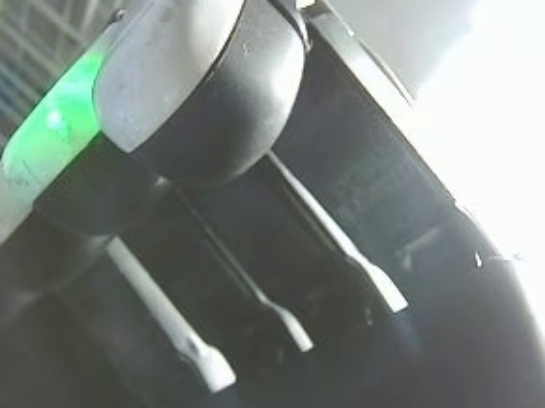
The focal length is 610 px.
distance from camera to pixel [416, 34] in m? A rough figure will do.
~0.42 m

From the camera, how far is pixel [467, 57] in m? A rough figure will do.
~0.42 m

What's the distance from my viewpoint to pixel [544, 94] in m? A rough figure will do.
~0.42 m

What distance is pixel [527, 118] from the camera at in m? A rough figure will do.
~0.43 m

